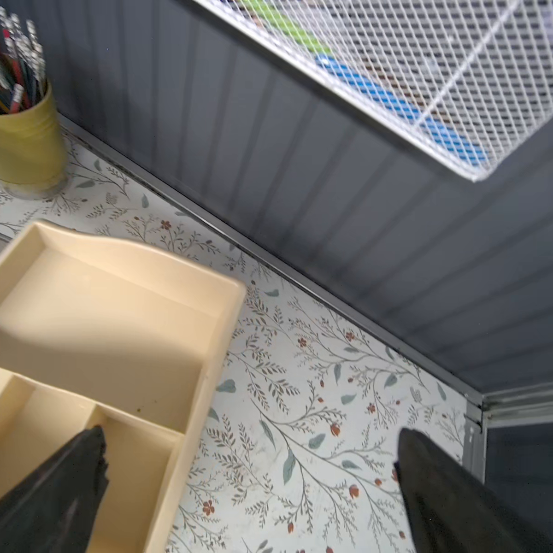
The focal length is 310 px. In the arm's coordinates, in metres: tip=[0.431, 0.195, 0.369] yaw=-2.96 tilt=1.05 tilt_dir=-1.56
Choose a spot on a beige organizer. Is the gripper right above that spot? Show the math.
Beige organizer: pixel (85, 337)
Where the gripper would land: (173, 473)
Error right in the image ≈ -0.087 m
Error up in the image ≈ 0.070 m
Image right, in the arm's axes = (cos(yaw), sin(yaw)) = (cos(-2.96), sin(-2.96)) = (-0.984, -0.181)
Image up, in the arm's axes = (-sin(yaw), cos(yaw)) = (0.181, -0.984)
Move = error right · image right + error up · image up = -0.087 · (-0.984, -0.181) + 0.070 · (0.181, -0.984) = (0.098, -0.053) m
New position = tip + move = (0.431, 0.195) + (0.098, -0.053) = (0.529, 0.142) m
Distance to move = √(0.098² + (-0.053)²) = 0.111 m
Lined up (within 0.02 m)? 0.111 ≥ 0.02, so no
